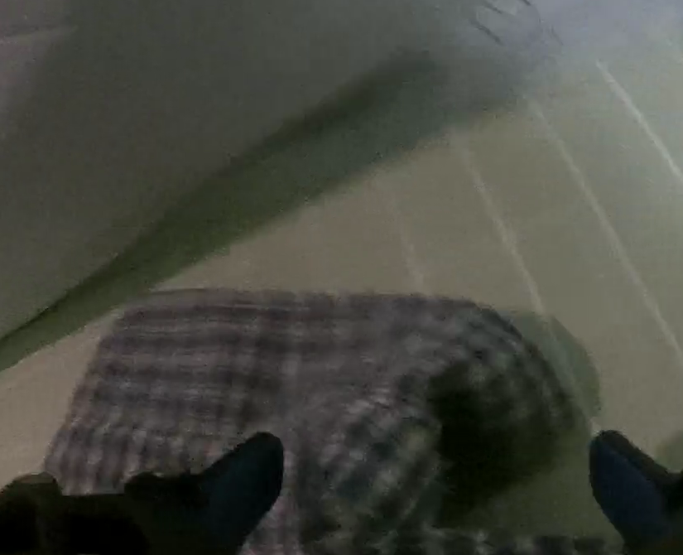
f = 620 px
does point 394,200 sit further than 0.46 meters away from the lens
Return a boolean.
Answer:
False
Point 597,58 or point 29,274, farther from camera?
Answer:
point 29,274
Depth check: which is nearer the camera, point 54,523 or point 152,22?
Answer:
point 54,523
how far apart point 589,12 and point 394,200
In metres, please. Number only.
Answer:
0.142
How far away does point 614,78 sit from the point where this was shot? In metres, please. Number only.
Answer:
0.241
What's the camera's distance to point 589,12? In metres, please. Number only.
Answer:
0.267
